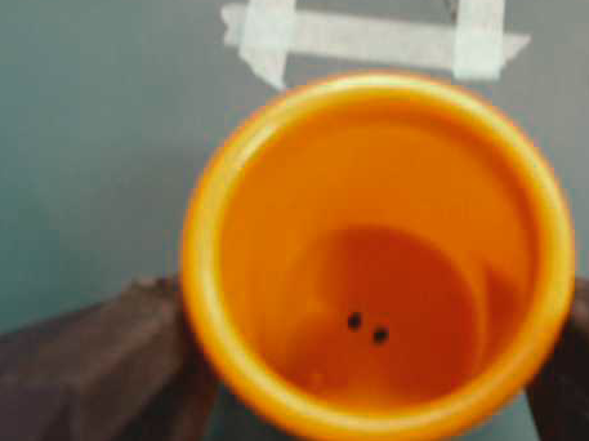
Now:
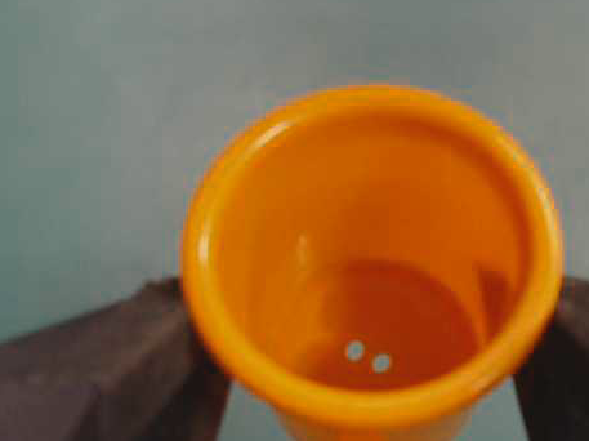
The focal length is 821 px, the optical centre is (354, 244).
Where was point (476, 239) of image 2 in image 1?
moved
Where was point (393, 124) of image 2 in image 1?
moved
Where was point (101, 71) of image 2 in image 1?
out of view
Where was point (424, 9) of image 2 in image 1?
out of view
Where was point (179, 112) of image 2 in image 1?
out of view
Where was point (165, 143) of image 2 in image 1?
out of view
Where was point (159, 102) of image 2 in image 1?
out of view
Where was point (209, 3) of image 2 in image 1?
out of view
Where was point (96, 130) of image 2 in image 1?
out of view
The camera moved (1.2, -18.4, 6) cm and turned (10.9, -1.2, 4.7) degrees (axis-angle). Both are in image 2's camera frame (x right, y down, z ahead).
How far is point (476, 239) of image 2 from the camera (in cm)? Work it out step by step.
In image 1: it moved, so can't triangulate
Estimated depth ≈ 14.1 cm
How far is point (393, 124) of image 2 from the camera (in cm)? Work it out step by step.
In image 1: it moved, so can't triangulate
Estimated depth ≈ 13.4 cm
